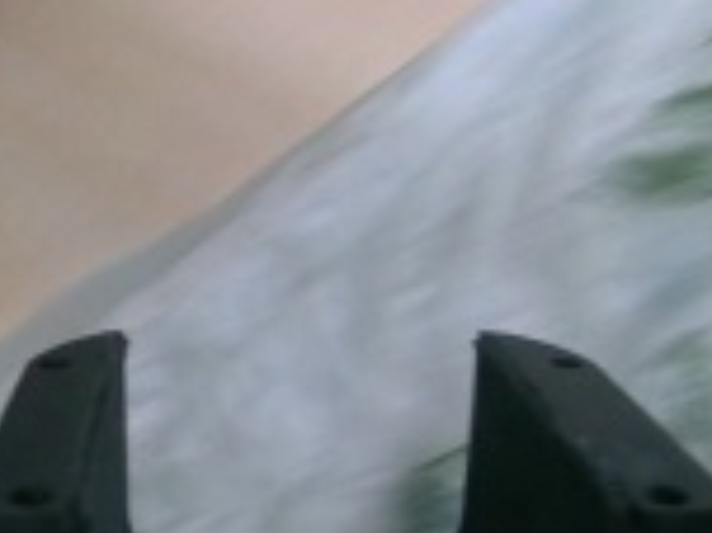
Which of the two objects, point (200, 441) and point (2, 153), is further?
point (2, 153)

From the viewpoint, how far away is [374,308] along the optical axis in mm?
111

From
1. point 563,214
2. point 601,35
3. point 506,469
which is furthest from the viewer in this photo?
point 601,35

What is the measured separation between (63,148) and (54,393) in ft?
0.219

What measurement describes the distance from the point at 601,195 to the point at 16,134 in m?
0.079

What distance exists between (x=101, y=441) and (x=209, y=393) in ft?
0.076

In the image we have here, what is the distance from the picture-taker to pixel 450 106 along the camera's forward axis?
0.137 m

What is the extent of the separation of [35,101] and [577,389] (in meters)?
0.094

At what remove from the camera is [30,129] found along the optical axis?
14.3 centimetres

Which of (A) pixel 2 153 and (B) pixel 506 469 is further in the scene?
(A) pixel 2 153

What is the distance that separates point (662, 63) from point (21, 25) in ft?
0.300

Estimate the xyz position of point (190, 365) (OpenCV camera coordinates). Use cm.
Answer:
(-1.7, 1.0, 10.3)

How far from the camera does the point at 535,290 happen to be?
0.384 feet

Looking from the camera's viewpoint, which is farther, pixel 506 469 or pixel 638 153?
pixel 638 153

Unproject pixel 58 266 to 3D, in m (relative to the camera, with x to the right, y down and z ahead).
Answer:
(-0.039, 0.000, 0.131)

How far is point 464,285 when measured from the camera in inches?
4.55

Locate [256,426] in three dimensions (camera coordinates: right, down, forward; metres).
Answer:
(-0.010, 0.016, 0.101)

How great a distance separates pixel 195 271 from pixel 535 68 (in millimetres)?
55

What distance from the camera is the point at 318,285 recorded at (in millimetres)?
112

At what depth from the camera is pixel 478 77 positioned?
145 millimetres

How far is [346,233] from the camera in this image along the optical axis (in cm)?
11.7

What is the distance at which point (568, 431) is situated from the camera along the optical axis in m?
0.078

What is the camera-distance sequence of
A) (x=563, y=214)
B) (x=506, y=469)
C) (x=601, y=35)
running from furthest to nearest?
(x=601, y=35)
(x=563, y=214)
(x=506, y=469)
